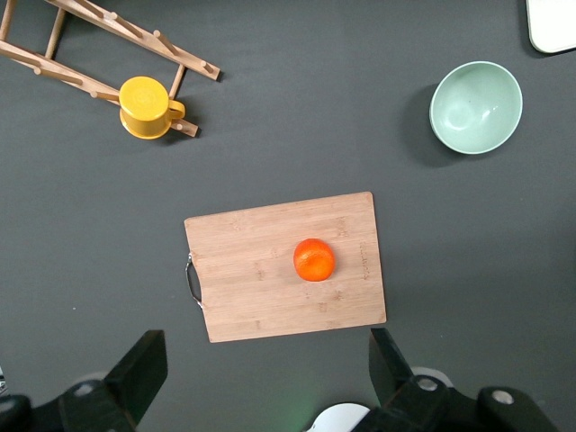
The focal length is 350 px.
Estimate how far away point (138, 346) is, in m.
0.133
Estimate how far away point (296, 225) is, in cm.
60.8
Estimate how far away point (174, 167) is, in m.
0.614
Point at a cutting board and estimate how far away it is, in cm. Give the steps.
Position in the image: (255, 296)
Opposite edges: (198, 279), (379, 257)
Size in the image = √((379 − 198)² + (279 − 257)²) = 182 px
Real size ≈ 32.6 cm
Distance from the camera = focal length × real size ÷ size in the image = 350 × 32.6 ÷ 182 = 62.7 cm
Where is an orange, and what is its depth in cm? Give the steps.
Position in the image: (315, 261)
Opposite edges: (314, 238), (314, 281)
Size in the image = 281 − 238 = 43 px
Real size ≈ 7.0 cm
Distance from the camera = focal length × real size ÷ size in the image = 350 × 7.0 ÷ 43 = 57.0 cm
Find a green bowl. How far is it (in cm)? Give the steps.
Position in the image: (477, 103)
Opposite edges: (445, 77), (507, 138)
Size in the image = √((507 − 445)² + (138 − 77)²) = 87 px
Real size ≈ 13.4 cm
Distance from the camera = focal length × real size ÷ size in the image = 350 × 13.4 ÷ 87 = 53.9 cm
